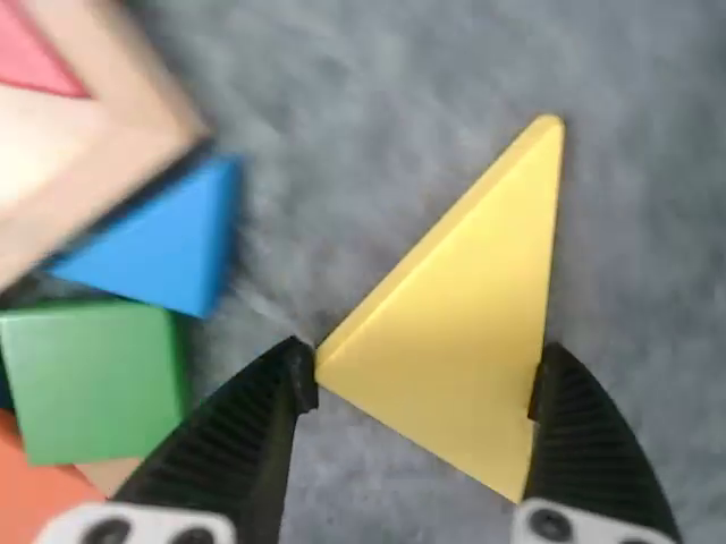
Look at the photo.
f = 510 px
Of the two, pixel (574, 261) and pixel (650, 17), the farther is pixel (574, 261).
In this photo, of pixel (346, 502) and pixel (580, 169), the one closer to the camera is pixel (580, 169).
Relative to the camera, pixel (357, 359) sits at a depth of 4.2 in.
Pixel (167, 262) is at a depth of 3.9 in.
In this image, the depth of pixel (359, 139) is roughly 3.8 in.
